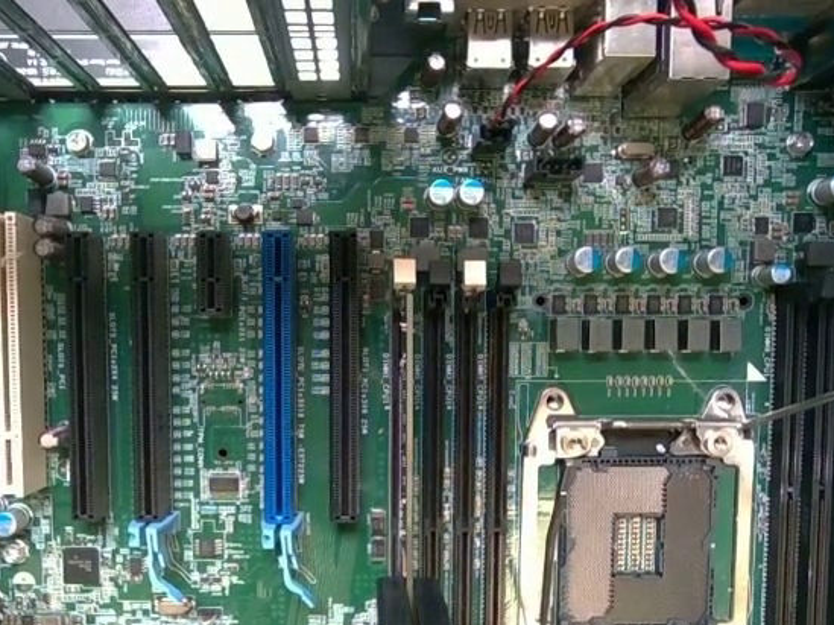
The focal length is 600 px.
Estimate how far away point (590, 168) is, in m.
0.191
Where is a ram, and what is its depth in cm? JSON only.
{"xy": [406, 440], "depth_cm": 19.1}
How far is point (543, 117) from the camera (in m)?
0.178
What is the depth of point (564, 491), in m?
0.194
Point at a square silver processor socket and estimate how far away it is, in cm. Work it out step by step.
Position in the image: (637, 532)
Endpoints: (522, 517), (750, 520)
Span in the image = sqrt((750 - 522)**2 + (520 - 517)**2) = 228 px
True span ~ 7.6 cm
Depth = focal length * true span / span in the image = 600 * 7.6 / 228 = 20.0 cm
